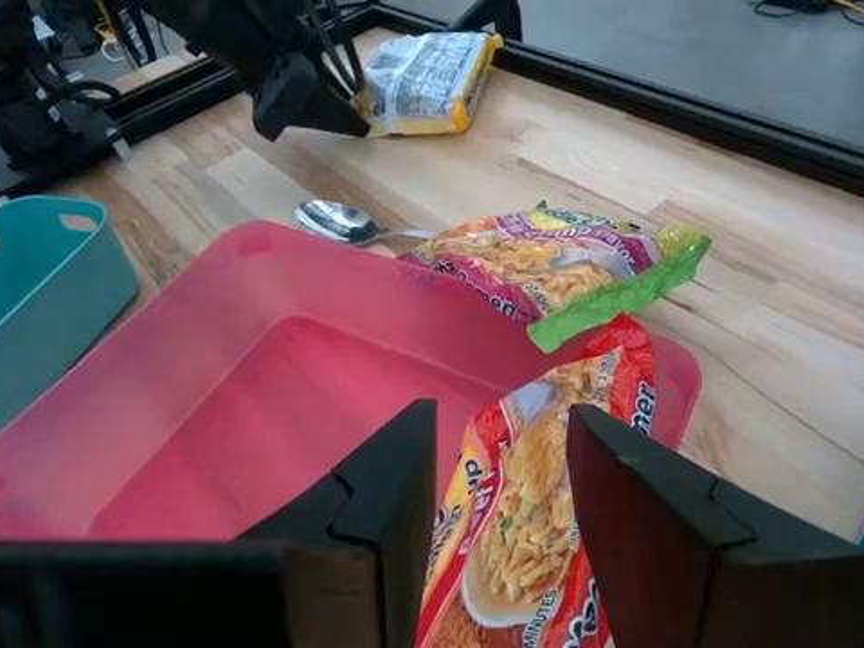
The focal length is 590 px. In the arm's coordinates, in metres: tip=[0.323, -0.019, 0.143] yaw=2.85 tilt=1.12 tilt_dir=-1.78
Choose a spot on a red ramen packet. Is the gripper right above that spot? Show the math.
Red ramen packet: at (512, 593)
Where the gripper would land: (532, 563)
Error right in the picture: about -0.005 m
Error up in the picture: about -0.007 m
Picture right, in the arm's axes = (cos(yaw), sin(yaw)) = (cos(2.85), sin(2.85)) = (-0.958, 0.287)
Picture up, in the arm's axes = (-sin(yaw), cos(yaw)) = (-0.287, -0.958)
Move = error right * picture right + error up * picture up = -0.005 * (-0.958, 0.287) + (-0.007) * (-0.287, -0.958) = (0.007, 0.005) m
New position = tip + move = (0.323, -0.019) + (0.007, 0.005) = (0.330, -0.014) m
Distance to move = sqrt(0.007^2 + 0.005^2) = 0.009 m
Lined up (within 0.02 m)? 0.009 < 0.02, so yes
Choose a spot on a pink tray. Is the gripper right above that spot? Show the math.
Pink tray: at (303, 332)
Where the gripper would land: (532, 563)
Error right in the picture: about -0.129 m
Error up in the picture: about 0.182 m
Picture right, in the arm's axes = (cos(yaw), sin(yaw)) = (cos(2.85), sin(2.85)) = (-0.958, 0.287)
Picture up, in the arm's axes = (-sin(yaw), cos(yaw)) = (-0.287, -0.958)
Move = error right * picture right + error up * picture up = -0.129 * (-0.958, 0.287) + 0.182 * (-0.287, -0.958) = (0.071, -0.211) m
New position = tip + move = (0.323, -0.019) + (0.071, -0.211) = (0.394, -0.230) m
Distance to move = sqrt(0.071^2 + (-0.211)^2) = 0.223 m
Lined up (within 0.02 m)? 0.223 >= 0.02, so no
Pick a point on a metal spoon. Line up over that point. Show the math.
Metal spoon: at (335, 222)
Where the gripper would land: (532, 563)
Error right in the picture: about -0.113 m
Error up in the picture: about 0.262 m
Picture right, in the arm's axes = (cos(yaw), sin(yaw)) = (cos(2.85), sin(2.85)) = (-0.958, 0.287)
Picture up, in the arm's axes = (-sin(yaw), cos(yaw)) = (-0.287, -0.958)
Move = error right * picture right + error up * picture up = -0.113 * (-0.958, 0.287) + 0.262 * (-0.287, -0.958) = (0.033, -0.283) m
New position = tip + move = (0.323, -0.019) + (0.033, -0.283) = (0.356, -0.302) m
Distance to move = sqrt(0.033^2 + (-0.283)^2) = 0.285 m
Lined up to begin with (within 0.02 m)? 0.285 >= 0.02, so no
